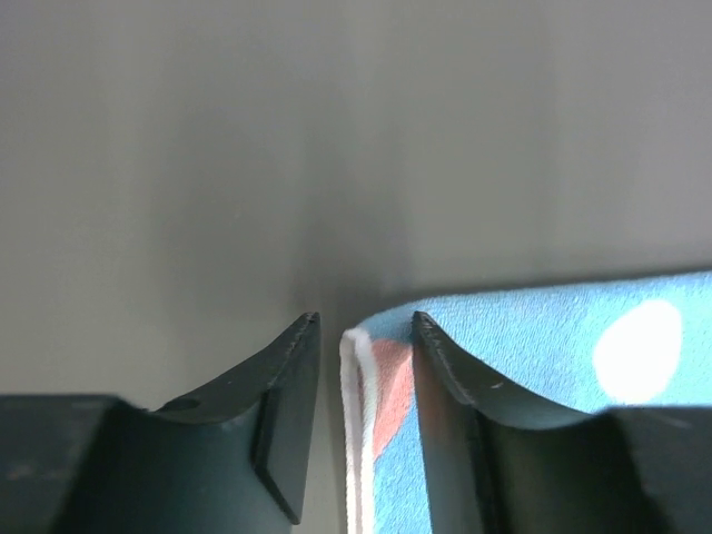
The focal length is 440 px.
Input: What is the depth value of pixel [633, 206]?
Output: 7.3 inches
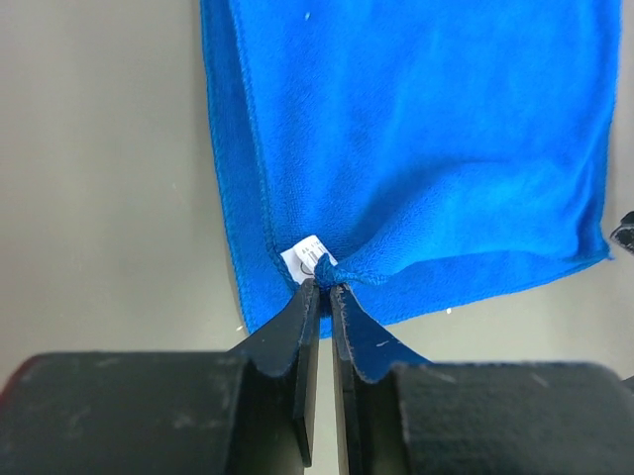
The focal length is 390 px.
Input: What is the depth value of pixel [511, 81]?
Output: 9.7 inches
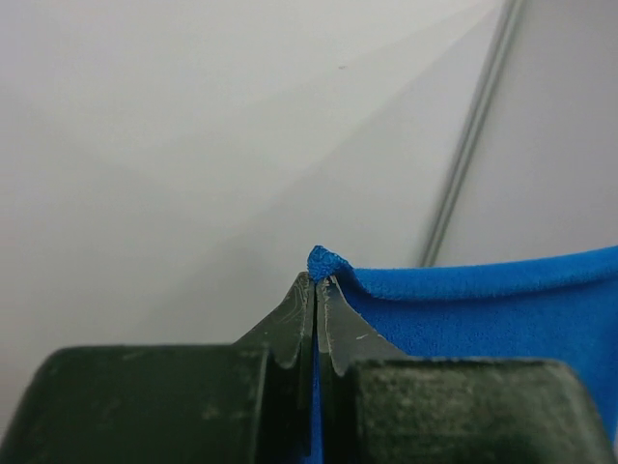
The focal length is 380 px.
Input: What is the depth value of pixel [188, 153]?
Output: 23.5 inches
